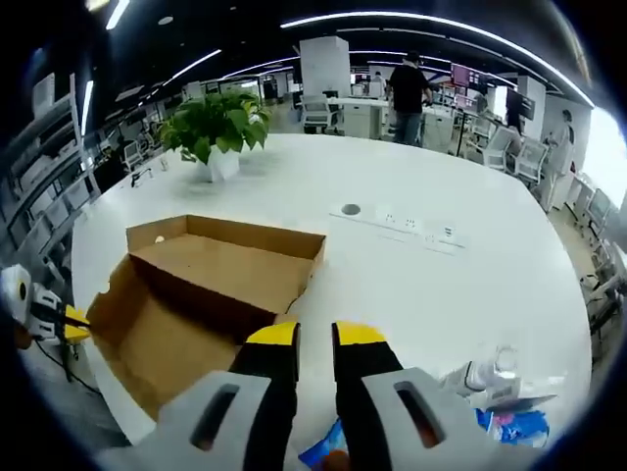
[INFO] pixel 345,334 depth: 8.7 cm.
[INFO] pixel 343,190 camera distance: 49.9 cm.
[INFO] pixel 340,76 depth (from camera): 404.2 cm.
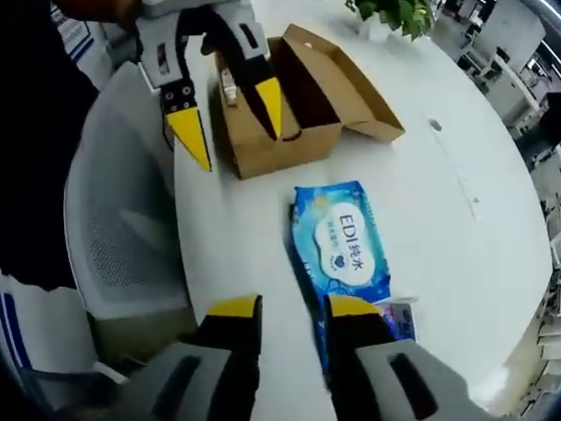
[INFO] pixel 331,51 depth: 41.6 cm.
[INFO] pixel 404,319 camera distance: 21.5 cm.
[INFO] pixel 164,239 depth (from camera): 30.6 cm.
